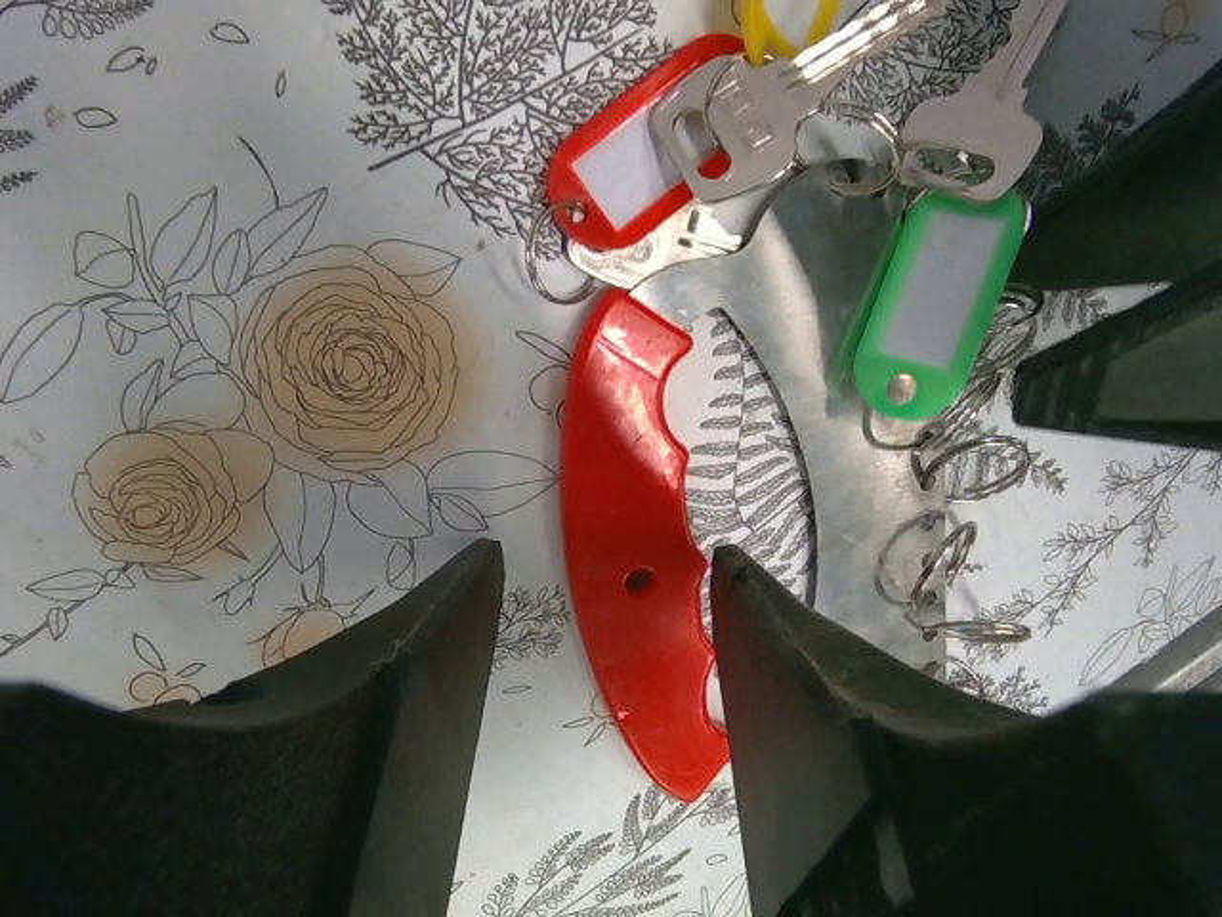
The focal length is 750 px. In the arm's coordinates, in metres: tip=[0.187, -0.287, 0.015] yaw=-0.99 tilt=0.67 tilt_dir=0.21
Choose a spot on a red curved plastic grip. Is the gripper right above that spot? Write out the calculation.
Red curved plastic grip: at (634, 562)
Where the gripper would land: (591, 553)
Offset right in the picture ≈ 0.009 m
Offset up in the picture ≈ -0.003 m
Picture right, in the arm's axes = (cos(yaw), sin(yaw)) = (cos(-0.99), sin(-0.99)) = (0.549, -0.836)
Picture up, in the arm's axes = (-sin(yaw), cos(yaw)) = (0.836, 0.549)
Move = offset right · picture right + offset up · picture up = 0.009 · (0.549, -0.836) + (-0.003) · (0.836, 0.549) = (0.002, -0.009) m
Target = tip + move = (0.187, -0.287) + (0.002, -0.009) = (0.189, -0.296) m
Distance to move = √(0.002² + (-0.009)²) = 0.009 m
Lined up (within 0.02 m)? 0.009 < 0.02, so yes
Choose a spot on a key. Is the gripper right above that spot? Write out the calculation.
Key: at (982, 123)
Where the gripper would land: (591, 553)
Offset right in the picture ≈ 0.078 m
Offset up in the picture ≈ 0.085 m
Picture right, in the arm's axes = (cos(yaw), sin(yaw)) = (cos(-0.99), sin(-0.99)) = (0.549, -0.836)
Picture up, in the arm's axes = (-sin(yaw), cos(yaw)) = (0.836, 0.549)
Move = offset right · picture right + offset up · picture up = 0.078 · (0.549, -0.836) + 0.085 · (0.836, 0.549) = (0.114, -0.019) m
Target = tip + move = (0.187, -0.287) + (0.114, -0.019) = (0.301, -0.306) m
Distance to move = √(0.114² + (-0.019)²) = 0.116 m
Lined up (within 0.02 m)? 0.116 ≥ 0.02, so no
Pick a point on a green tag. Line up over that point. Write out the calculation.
Green tag: at (957, 249)
Where the gripper would land: (591, 553)
Offset right in the picture ≈ 0.070 m
Offset up in the picture ≈ 0.061 m
Picture right, in the arm's axes = (cos(yaw), sin(yaw)) = (cos(-0.99), sin(-0.99)) = (0.549, -0.836)
Picture up, in the arm's axes = (-sin(yaw), cos(yaw)) = (0.836, 0.549)
Move = offset right · picture right + offset up · picture up = 0.070 · (0.549, -0.836) + 0.061 · (0.836, 0.549) = (0.089, -0.025) m
Target = tip + move = (0.187, -0.287) + (0.089, -0.025) = (0.276, -0.312) m
Distance to move = √(0.089² + (-0.025)²) = 0.092 m
Lined up before moving (within 0.02 m)? 0.092 ≥ 0.02, so no
